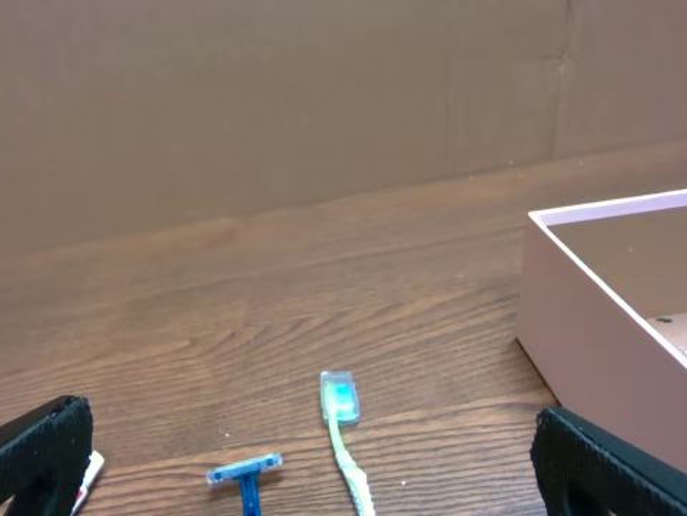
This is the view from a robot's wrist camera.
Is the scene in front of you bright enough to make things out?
Yes, the scene is evenly lit and the objects are easy to see, though the image is a little soft.
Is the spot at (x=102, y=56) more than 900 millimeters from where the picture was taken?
No.
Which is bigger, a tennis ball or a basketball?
A basketball is bigger than a tennis ball.
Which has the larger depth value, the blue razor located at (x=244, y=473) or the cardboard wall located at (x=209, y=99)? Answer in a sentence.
When the blue razor located at (x=244, y=473) and the cardboard wall located at (x=209, y=99) are compared by camera distance, the farther is the cardboard wall.
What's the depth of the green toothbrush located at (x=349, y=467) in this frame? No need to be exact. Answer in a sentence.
The depth at the green toothbrush located at (x=349, y=467) is 264 millimeters.
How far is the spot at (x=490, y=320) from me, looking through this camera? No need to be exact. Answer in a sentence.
Looking through the camera, the spot at (x=490, y=320) is about 375 millimeters away.
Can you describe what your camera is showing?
A blue razor and a pale green toothbrush with a clear blue head cover lie on a wood-grain surface, with an open pinkish box to the right, part of a white object at the lower left and a plain brown board behind.
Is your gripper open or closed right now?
It's open.
